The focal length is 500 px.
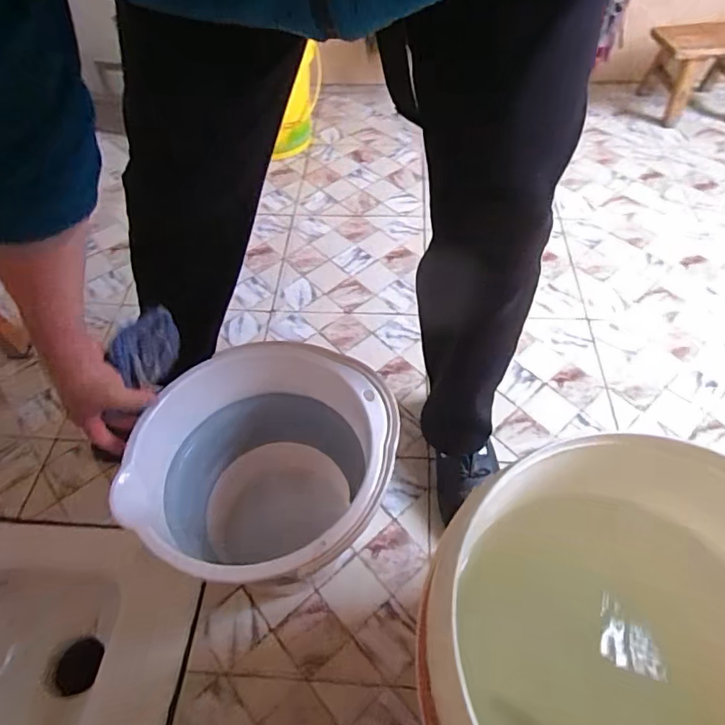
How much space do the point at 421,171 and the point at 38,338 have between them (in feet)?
3.385

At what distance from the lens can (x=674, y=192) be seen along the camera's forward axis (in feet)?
3.780

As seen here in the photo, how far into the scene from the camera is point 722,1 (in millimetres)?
1264

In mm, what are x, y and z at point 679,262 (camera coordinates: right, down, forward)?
(653, -206, 1024)

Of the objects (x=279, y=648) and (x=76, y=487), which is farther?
(x=76, y=487)

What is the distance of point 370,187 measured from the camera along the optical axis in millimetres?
1210

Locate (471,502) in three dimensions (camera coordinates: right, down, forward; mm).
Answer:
(80, 103, 367)

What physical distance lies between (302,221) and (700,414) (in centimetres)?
86.6

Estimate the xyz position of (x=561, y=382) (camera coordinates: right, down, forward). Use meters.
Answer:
(0.340, 0.034, 0.853)

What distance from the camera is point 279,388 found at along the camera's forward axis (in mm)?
605

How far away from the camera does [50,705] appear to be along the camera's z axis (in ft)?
2.336

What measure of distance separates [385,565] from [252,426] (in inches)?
10.36

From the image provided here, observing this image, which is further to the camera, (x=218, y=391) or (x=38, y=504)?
(x=38, y=504)

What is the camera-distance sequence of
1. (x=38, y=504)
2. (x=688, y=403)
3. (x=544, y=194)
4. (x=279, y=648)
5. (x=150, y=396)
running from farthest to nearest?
(x=688, y=403) → (x=38, y=504) → (x=279, y=648) → (x=150, y=396) → (x=544, y=194)

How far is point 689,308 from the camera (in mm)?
956

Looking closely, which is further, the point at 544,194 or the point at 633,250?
the point at 633,250

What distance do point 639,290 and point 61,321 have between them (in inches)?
38.58

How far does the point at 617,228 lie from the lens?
109.1cm

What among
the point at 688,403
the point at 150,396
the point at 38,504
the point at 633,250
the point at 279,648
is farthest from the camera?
the point at 633,250

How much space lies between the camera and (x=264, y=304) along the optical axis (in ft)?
3.303

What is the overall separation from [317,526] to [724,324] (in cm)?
83.3

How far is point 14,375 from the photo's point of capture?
0.886 meters

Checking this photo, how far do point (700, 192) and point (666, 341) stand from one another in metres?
0.491
